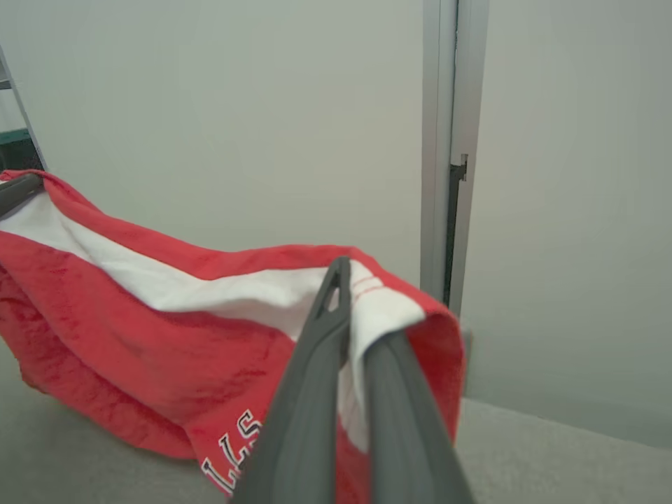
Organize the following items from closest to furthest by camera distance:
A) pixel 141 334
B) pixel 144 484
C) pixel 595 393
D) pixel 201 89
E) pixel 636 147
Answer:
pixel 141 334, pixel 144 484, pixel 636 147, pixel 595 393, pixel 201 89

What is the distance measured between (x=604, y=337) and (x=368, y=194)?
367 mm

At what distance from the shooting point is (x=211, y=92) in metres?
0.543

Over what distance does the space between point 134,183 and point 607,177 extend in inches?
32.38

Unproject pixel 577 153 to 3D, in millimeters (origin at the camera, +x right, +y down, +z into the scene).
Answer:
(261, -107, 349)

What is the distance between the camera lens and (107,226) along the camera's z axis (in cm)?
19.4

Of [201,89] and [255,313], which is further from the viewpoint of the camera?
[201,89]

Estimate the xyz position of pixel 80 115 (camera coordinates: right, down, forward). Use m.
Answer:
(-0.536, -0.287, 0.728)

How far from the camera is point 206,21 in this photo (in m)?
0.492

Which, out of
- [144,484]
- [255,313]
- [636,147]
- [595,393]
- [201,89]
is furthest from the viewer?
[201,89]

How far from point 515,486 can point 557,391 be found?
0.364m

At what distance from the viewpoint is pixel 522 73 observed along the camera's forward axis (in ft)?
1.126

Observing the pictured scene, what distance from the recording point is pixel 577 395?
47.3 cm

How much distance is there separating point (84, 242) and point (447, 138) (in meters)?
0.380

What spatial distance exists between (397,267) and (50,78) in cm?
82.1

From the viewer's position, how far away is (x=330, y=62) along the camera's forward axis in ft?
1.427

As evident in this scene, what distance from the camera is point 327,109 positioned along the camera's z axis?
1.520 feet

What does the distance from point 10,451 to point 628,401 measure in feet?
2.211

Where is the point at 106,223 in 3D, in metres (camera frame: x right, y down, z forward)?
(-0.128, -0.016, 0.195)

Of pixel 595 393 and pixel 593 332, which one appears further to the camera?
pixel 595 393

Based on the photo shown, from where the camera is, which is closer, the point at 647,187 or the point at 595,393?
the point at 647,187

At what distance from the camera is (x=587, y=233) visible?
378 millimetres

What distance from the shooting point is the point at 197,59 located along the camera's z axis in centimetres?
52.8
